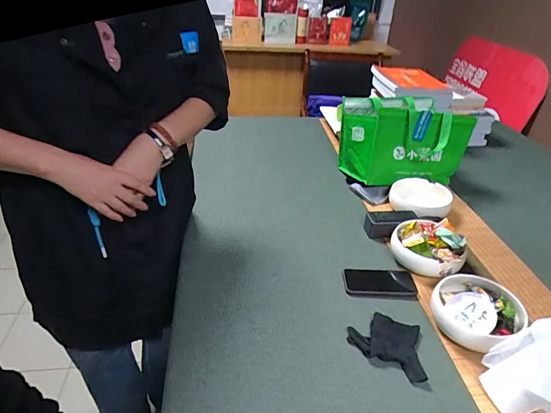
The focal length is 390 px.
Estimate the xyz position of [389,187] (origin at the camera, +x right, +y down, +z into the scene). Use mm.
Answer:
(323, -55, 1095)

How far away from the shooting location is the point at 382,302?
0.780m

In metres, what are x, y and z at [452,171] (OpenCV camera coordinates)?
(0.526, -0.105, 1.152)

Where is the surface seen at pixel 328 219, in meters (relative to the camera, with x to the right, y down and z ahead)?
(0.143, 0.036, 1.039)

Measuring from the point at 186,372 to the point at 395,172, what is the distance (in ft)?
2.548

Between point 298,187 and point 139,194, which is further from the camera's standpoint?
point 298,187

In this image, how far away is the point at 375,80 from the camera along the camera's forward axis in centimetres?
144.1

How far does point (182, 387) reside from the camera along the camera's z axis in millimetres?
614

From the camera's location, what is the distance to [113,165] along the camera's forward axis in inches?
24.61

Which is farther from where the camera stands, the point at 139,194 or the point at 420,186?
the point at 420,186

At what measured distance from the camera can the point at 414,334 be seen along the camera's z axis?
0.714m

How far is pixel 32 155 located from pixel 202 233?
413mm

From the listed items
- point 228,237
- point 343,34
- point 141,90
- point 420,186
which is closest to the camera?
point 141,90

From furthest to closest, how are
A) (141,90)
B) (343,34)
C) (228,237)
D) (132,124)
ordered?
(343,34) > (228,237) > (141,90) > (132,124)

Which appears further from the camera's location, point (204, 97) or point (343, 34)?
point (343, 34)

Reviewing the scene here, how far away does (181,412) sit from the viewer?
58.1cm

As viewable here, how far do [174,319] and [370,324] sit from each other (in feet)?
1.222

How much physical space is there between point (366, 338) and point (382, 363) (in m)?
0.052

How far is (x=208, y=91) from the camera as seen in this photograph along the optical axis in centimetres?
76.1

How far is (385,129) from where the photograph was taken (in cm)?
104.2

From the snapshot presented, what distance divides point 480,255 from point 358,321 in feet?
1.240

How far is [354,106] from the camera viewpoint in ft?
3.804

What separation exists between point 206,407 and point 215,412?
0.054ft
